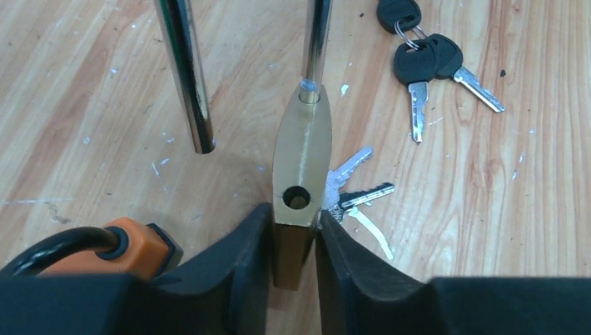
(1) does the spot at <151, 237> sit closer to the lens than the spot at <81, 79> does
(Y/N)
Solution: Y.
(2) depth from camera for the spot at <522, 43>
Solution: Approximately 20.1cm.
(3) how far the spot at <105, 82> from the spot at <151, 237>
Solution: Approximately 9.8cm.
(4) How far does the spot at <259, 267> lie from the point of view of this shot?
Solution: Approximately 11.0cm.
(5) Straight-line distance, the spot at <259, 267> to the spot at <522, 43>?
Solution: Approximately 19.3cm.
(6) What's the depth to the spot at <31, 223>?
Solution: Approximately 15.7cm.
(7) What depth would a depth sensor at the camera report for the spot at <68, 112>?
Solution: Approximately 17.6cm.
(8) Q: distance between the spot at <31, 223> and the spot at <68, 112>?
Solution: Approximately 5.6cm.
